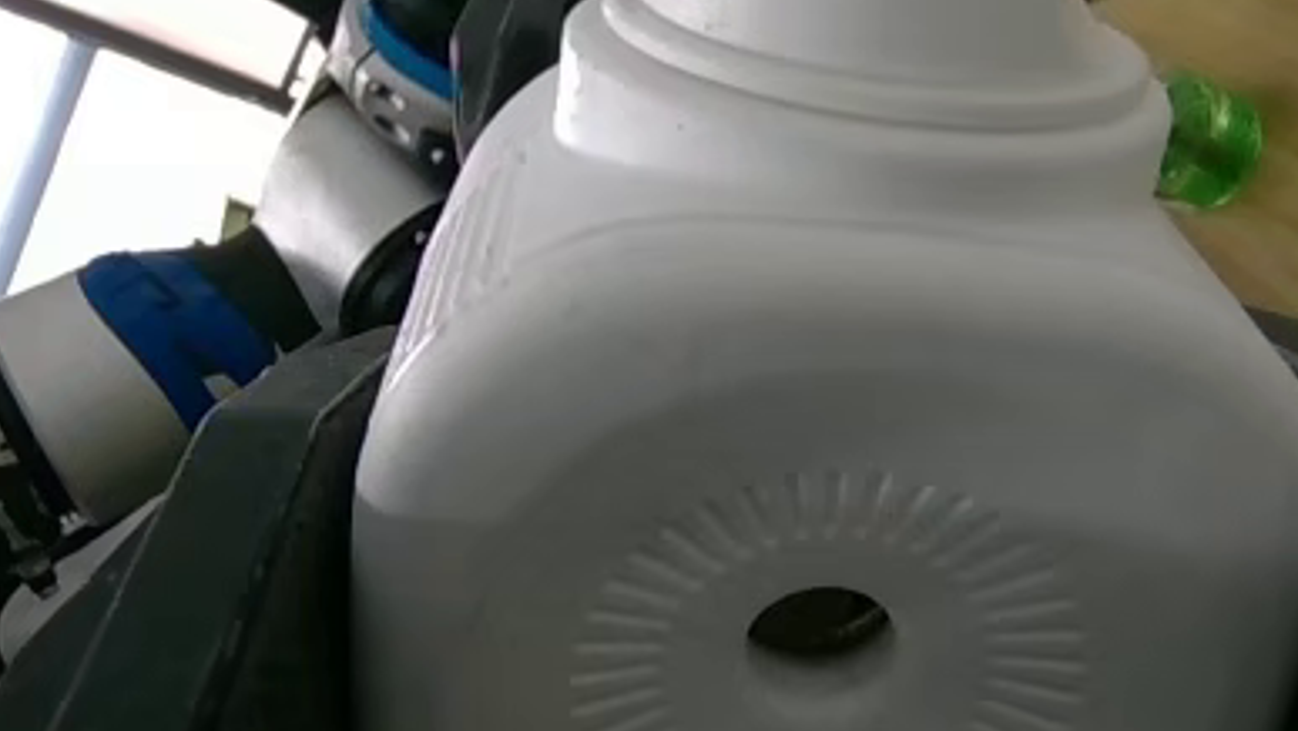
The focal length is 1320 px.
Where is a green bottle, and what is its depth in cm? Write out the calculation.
Position in the image: (1219, 135)
Opposite edges: (1207, 209), (1216, 86)
Span in pixels = sqrt((1216 - 1207)^2 + (209 - 86)^2) = 123 px
Physical span: about 4.3 cm
Distance = focal length * physical span / span in pixels = 1320 * 4.3 / 123 = 46.1 cm
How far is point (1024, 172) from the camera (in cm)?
7.0
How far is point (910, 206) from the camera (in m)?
0.069
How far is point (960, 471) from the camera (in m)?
0.070
